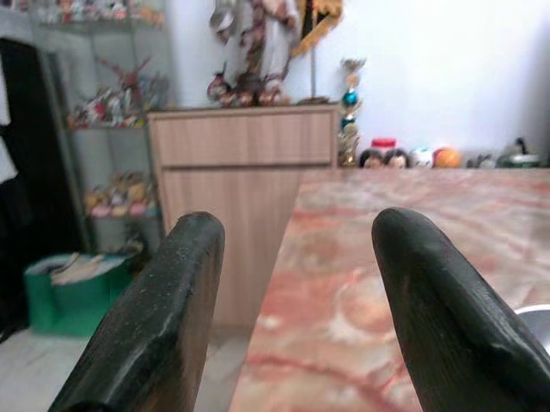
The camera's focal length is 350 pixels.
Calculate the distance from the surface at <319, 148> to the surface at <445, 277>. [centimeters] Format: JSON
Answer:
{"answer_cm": 96.2}
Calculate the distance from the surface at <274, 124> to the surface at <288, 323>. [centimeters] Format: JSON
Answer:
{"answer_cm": 76.6}
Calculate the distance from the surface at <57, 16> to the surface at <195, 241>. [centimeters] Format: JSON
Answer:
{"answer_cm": 159.2}
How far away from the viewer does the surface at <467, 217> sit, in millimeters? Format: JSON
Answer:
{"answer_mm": 556}
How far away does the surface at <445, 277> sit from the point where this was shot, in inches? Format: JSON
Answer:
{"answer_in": 2.8}
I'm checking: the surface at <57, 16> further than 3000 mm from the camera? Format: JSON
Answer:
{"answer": false}
